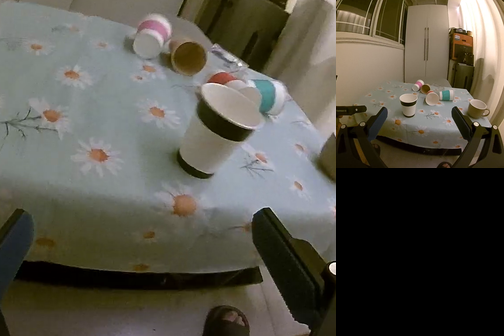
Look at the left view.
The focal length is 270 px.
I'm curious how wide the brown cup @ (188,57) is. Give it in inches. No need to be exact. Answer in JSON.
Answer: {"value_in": 3}
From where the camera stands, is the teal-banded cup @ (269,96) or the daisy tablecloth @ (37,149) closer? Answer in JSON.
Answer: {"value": "daisy tablecloth"}
